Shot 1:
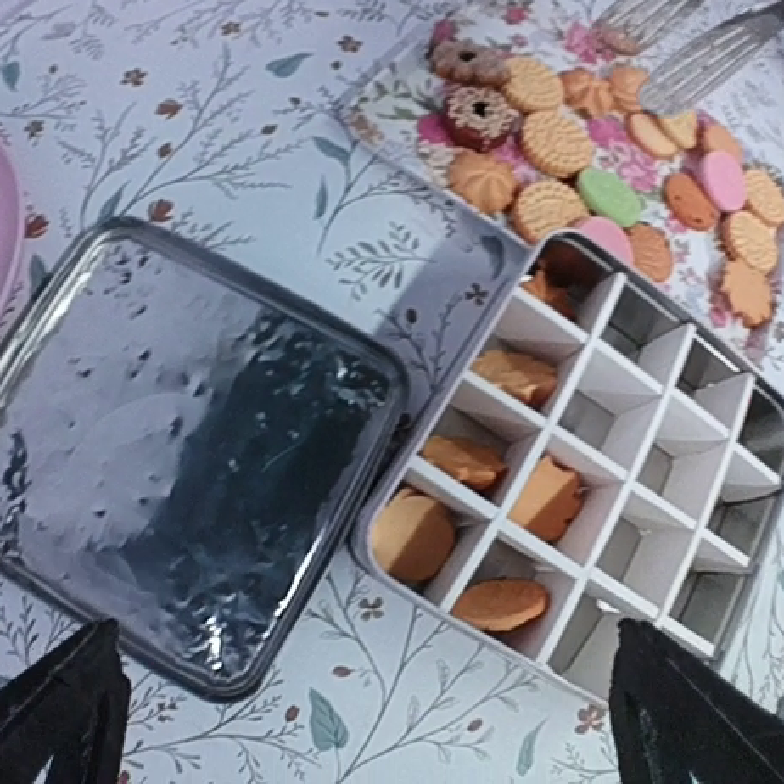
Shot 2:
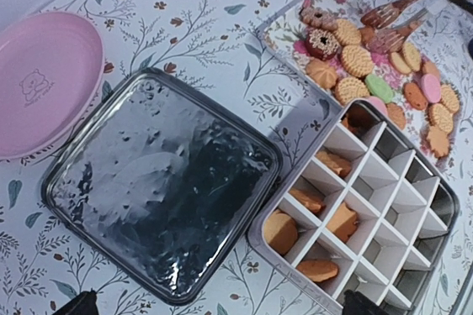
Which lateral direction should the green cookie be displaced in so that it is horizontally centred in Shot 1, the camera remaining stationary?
left
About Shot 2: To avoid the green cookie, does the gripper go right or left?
left
